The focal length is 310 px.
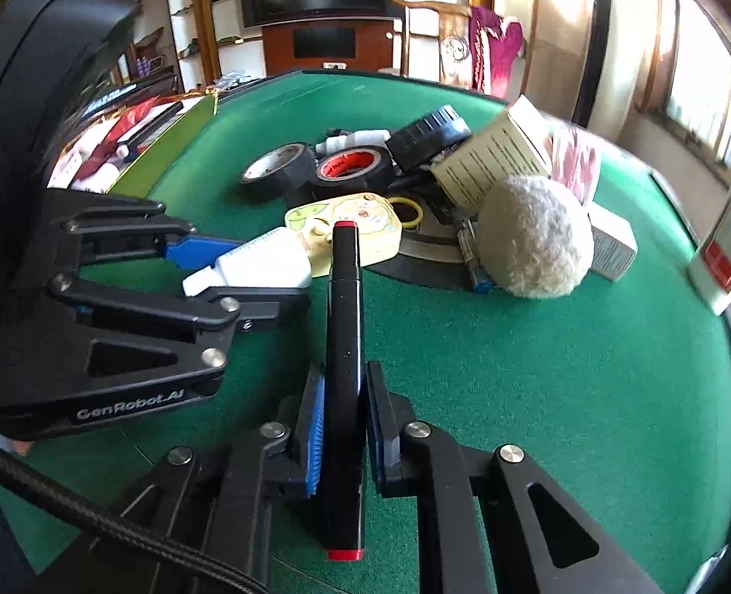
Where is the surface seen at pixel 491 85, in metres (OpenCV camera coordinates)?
(0.474, -0.756, 0.845)

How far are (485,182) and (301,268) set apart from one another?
127mm

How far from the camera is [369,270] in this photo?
0.561 ft

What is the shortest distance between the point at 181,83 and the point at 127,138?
2765 millimetres

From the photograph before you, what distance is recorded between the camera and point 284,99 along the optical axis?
396 mm

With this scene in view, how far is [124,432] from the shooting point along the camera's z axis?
101 mm

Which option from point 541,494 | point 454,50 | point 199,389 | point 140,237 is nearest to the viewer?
point 541,494

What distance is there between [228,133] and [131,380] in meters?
0.35

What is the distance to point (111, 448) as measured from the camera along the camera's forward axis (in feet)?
0.31

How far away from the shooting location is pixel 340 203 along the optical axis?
167mm

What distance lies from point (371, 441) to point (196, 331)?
0.206ft

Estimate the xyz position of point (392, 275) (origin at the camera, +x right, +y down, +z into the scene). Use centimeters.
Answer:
(1.5, -1.2, 16.8)

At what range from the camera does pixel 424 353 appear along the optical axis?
0.14 m

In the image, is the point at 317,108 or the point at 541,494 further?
the point at 317,108

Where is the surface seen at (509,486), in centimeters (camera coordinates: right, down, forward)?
(3.4, 4.4, 5.6)

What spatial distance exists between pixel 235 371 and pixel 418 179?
0.570ft

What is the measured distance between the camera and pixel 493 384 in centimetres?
13.0

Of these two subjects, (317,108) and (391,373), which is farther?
(317,108)

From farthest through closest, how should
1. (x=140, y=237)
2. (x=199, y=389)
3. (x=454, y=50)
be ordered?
(x=454, y=50) > (x=140, y=237) > (x=199, y=389)

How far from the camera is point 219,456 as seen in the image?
0.07m

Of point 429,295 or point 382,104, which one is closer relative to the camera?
point 429,295

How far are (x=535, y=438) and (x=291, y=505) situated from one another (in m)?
0.11

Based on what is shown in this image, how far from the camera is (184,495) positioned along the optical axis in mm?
49
